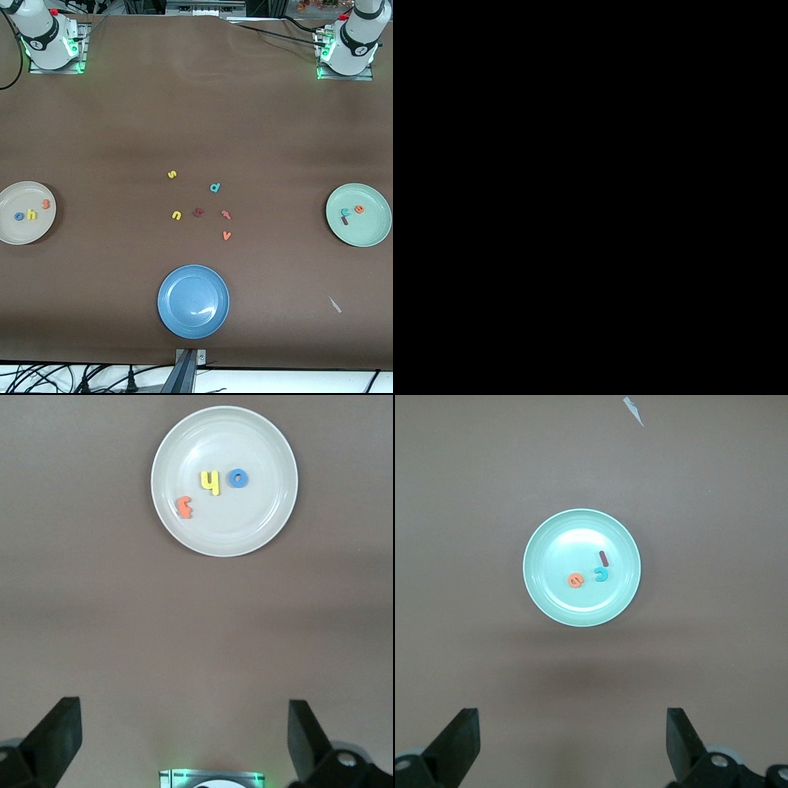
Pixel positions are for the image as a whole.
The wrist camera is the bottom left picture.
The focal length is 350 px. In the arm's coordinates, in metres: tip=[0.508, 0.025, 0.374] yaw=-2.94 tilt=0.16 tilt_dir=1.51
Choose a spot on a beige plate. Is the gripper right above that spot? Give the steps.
Beige plate: pixel (260, 531)
Going straight down, the gripper lands at: (211, 552)
Error right in the image ≈ 0.071 m
Error up in the image ≈ 0.030 m
Image right, in the arm's axes = (cos(yaw), sin(yaw)) = (cos(-2.94), sin(-2.94)) = (-0.980, -0.200)
Image up, in the arm's axes = (-sin(yaw), cos(yaw)) = (0.200, -0.980)
Move = error right · image right + error up · image up = 0.071 · (-0.980, -0.200) + 0.030 · (0.200, -0.980) = (-0.064, -0.044) m
New position = tip + move = (0.508, 0.025) + (-0.064, -0.044) = (0.444, -0.019) m
Distance to move = √((-0.064)² + (-0.044)²) = 0.078 m
Lined up (within 0.02 m)? 0.078 ≥ 0.02, so no
